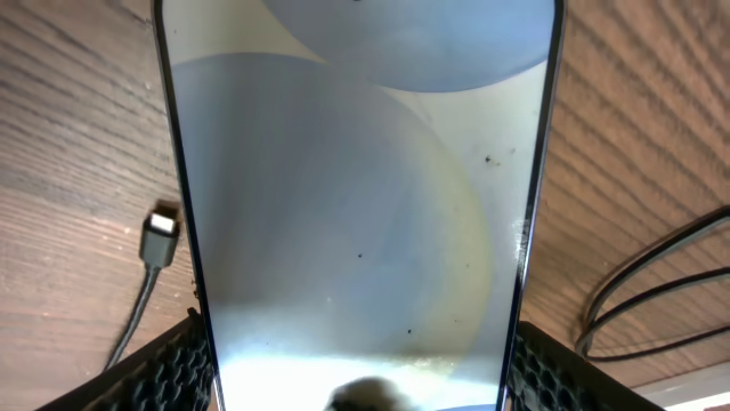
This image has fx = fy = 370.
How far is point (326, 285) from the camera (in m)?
0.083
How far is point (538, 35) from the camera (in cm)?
6.8
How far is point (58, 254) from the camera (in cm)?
14.0
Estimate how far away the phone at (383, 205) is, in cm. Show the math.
True span ≈ 7.6 cm
Endpoints: (185, 205), (537, 205)
Span in pixels = 537 − 185 = 352 px
Depth = focal length × true span ÷ span in pixels = 370 × 7.6 ÷ 352 = 8.0 cm
